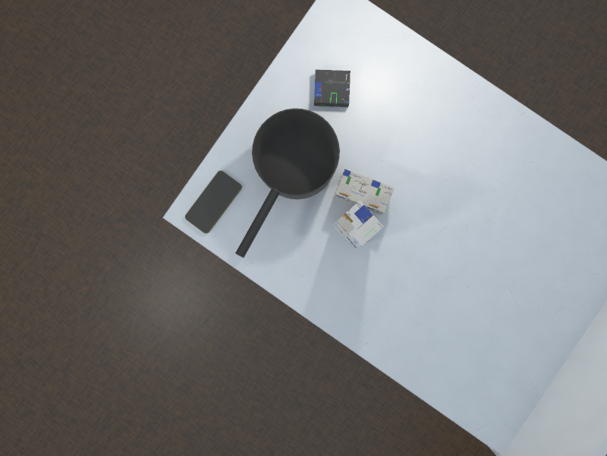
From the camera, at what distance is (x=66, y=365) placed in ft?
6.315

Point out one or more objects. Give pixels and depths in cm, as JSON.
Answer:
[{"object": "box", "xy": [331, 88], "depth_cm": 119.2}, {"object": "phone", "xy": [213, 201], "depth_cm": 120.4}, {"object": "pot", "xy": [291, 160], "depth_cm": 121.0}]

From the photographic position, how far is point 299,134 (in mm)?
1213

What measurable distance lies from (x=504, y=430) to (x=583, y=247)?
0.490 meters

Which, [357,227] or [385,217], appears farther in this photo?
[385,217]

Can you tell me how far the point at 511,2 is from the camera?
1.965 meters

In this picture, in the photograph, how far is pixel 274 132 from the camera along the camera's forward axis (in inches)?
47.77

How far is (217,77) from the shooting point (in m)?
1.965

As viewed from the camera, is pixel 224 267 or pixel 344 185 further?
pixel 224 267

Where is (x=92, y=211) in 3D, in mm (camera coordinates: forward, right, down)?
(1948, -848, -66)

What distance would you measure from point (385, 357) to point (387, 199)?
0.390 meters

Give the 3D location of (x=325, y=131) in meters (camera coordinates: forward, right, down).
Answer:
(1.174, 0.054, -0.233)

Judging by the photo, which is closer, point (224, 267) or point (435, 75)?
point (435, 75)

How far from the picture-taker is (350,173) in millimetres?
1139

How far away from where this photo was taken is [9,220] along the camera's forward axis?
6.399 feet

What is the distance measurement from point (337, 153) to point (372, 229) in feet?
0.725

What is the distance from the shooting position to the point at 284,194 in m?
1.097

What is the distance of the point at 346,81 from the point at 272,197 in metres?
0.354
